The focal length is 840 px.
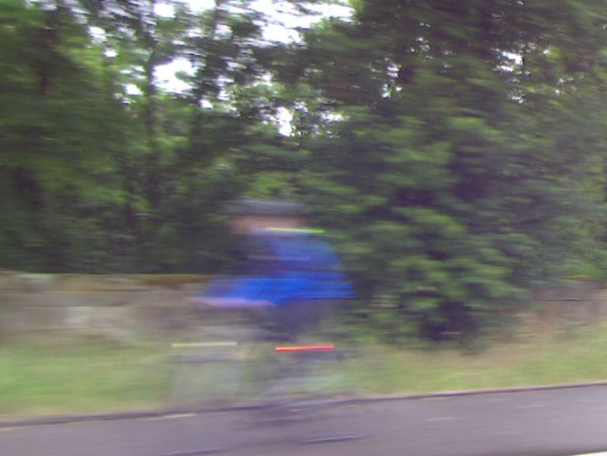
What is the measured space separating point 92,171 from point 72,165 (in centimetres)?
130

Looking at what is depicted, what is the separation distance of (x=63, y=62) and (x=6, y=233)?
2853 millimetres

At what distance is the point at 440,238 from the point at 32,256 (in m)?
6.66

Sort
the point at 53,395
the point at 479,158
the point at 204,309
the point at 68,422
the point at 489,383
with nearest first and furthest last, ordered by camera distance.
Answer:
the point at 68,422 < the point at 53,395 < the point at 489,383 < the point at 479,158 < the point at 204,309

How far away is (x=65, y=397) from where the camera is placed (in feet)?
25.0

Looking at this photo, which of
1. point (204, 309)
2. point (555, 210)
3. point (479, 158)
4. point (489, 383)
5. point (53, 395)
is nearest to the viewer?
point (53, 395)

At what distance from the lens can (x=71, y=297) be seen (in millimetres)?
12268

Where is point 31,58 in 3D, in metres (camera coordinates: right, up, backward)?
(-4.25, 2.59, -14.59)

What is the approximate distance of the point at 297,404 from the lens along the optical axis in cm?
660

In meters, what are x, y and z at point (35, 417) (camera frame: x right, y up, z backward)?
(-2.10, -1.46, -7.07)

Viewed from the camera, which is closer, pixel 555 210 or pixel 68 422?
pixel 68 422

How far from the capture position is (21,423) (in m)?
6.96

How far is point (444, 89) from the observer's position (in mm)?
12346

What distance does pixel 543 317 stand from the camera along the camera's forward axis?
15.0 m

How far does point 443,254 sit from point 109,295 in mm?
4793

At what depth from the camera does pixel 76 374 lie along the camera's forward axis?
8.01m

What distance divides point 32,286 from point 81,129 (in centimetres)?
316

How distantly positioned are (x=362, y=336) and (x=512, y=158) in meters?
5.85

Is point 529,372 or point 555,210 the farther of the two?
point 555,210

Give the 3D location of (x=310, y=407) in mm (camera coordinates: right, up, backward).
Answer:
(69, -1374, -6679)

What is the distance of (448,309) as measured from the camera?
11.5 metres

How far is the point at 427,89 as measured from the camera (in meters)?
11.2

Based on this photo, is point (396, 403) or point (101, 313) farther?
point (101, 313)
